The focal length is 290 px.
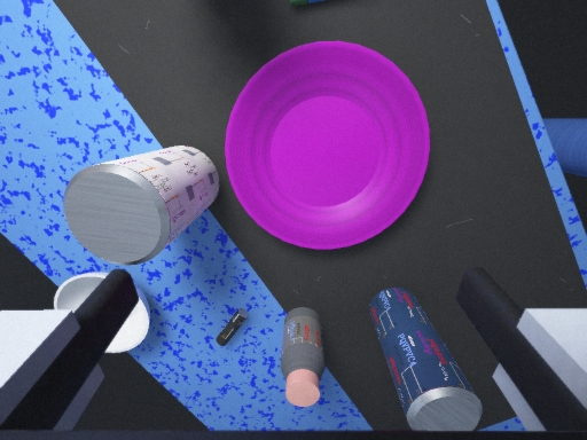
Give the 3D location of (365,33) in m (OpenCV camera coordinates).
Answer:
(0.060, -0.157, 0.245)

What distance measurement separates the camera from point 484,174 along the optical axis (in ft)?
0.92

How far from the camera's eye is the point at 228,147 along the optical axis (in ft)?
0.85

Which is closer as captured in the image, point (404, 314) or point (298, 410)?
point (404, 314)

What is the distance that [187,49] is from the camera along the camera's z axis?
253mm

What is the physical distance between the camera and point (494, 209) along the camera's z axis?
29.2 centimetres

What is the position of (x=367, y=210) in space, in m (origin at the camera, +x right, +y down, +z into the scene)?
(0.072, -0.010, 0.285)

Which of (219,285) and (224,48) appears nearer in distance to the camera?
(224,48)

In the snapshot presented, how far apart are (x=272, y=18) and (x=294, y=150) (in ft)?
0.36

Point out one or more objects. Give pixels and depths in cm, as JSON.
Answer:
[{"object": "can", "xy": [139, 202], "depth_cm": 17.2}, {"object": "plate", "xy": [327, 144], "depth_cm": 27.2}, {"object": "battery", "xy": [232, 327], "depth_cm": 33.3}, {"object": "bottle", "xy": [303, 356], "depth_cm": 27.1}]

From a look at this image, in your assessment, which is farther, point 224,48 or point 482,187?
point 482,187

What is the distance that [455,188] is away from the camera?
0.29 m

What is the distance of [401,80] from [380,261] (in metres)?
0.18

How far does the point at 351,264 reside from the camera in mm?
317

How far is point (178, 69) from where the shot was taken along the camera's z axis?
258 millimetres

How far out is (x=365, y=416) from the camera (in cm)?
39.3

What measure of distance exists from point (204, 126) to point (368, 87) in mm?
152

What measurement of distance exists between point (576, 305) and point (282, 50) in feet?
1.36
